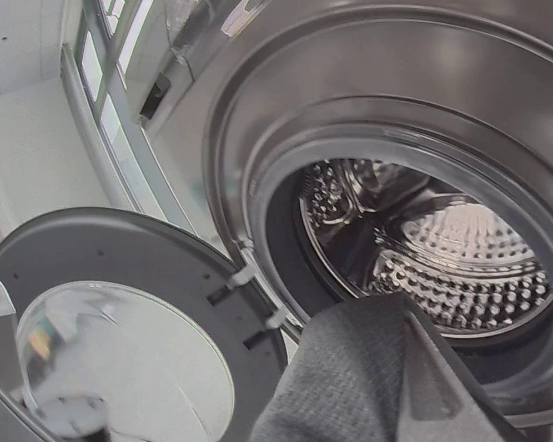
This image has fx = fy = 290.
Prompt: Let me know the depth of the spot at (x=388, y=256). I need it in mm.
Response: The spot at (x=388, y=256) sits about 582 millimeters away.

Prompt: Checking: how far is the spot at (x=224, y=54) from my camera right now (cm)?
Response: 20.2 centimeters.

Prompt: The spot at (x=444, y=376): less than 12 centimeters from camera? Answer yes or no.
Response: Yes.

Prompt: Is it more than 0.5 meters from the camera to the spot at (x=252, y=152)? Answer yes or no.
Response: No.

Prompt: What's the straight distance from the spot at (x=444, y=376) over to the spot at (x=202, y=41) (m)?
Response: About 0.257 meters.

